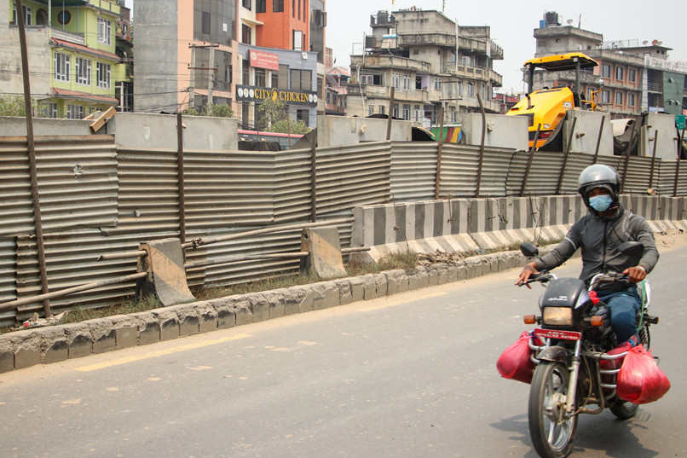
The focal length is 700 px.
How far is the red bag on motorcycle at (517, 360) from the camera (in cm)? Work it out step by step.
Edges: (525, 331), (525, 383)
Actual size ≈ 33.8 cm
Size in pixels = 383 - 331 = 52 px
Distance = focal length * actual size / size in pixels = 700 * 33.8 / 52 = 455.0 cm
